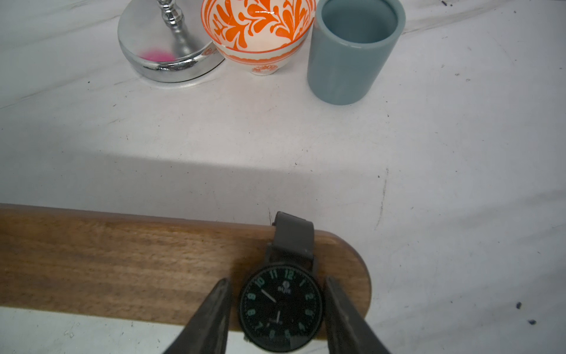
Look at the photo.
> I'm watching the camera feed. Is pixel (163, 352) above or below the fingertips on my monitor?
Below.
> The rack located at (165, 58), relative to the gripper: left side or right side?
left
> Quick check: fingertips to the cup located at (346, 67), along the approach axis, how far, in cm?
13.8
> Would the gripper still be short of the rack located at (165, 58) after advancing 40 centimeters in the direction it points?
No.
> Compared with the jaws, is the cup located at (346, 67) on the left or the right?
right
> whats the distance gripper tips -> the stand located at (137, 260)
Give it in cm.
7.4
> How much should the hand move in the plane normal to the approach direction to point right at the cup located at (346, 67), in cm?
6.3 to the right, then 9.1 up
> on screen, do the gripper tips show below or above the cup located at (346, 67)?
Below.
